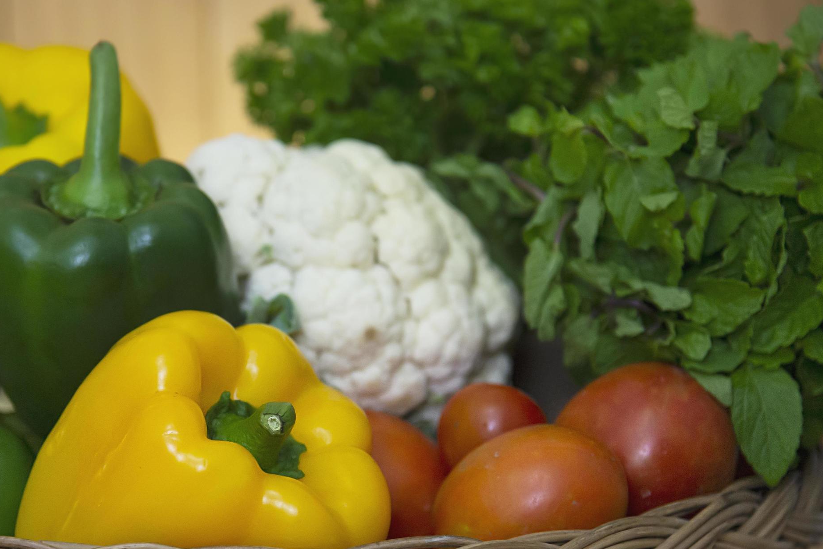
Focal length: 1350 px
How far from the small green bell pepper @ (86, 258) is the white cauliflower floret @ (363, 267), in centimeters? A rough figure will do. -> 12
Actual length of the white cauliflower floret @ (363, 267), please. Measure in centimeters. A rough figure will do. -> 14
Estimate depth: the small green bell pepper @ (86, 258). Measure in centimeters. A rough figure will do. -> 41
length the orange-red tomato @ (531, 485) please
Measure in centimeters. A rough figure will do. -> 5
